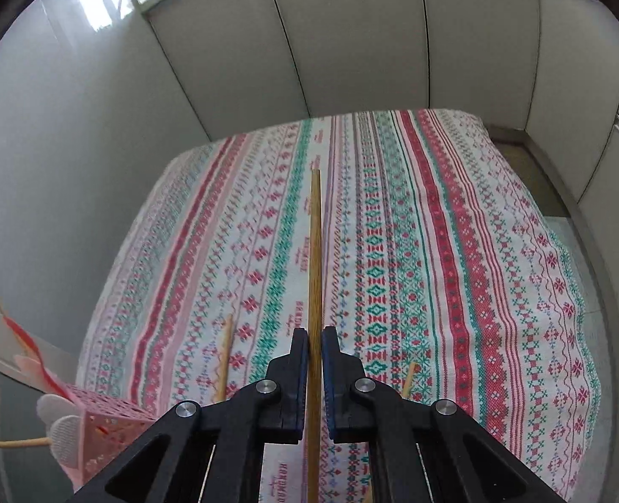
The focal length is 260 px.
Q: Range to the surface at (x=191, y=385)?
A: 20.2 centimeters
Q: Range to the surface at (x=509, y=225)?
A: 21.7 centimeters
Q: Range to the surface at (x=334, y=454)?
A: 14.8 centimeters
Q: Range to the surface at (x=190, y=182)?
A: 39.7 centimeters
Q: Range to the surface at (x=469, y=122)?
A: 33.0 centimeters
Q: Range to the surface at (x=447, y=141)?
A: 31.1 centimeters
